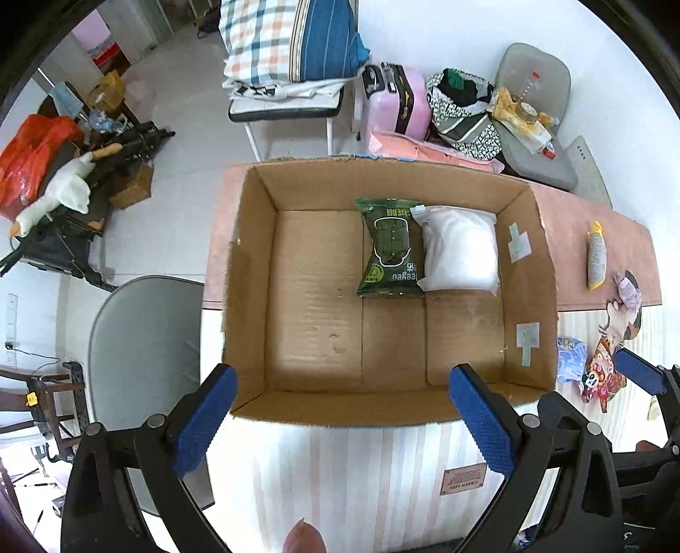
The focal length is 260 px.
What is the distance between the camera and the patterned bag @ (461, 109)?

~725 mm.

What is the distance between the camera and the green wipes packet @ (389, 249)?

~290 mm.

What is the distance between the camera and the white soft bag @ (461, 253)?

~268 mm.

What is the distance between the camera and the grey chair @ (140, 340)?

~257 mm.

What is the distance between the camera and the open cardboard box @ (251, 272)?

~266 mm.

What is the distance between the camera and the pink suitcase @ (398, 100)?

~683 mm.

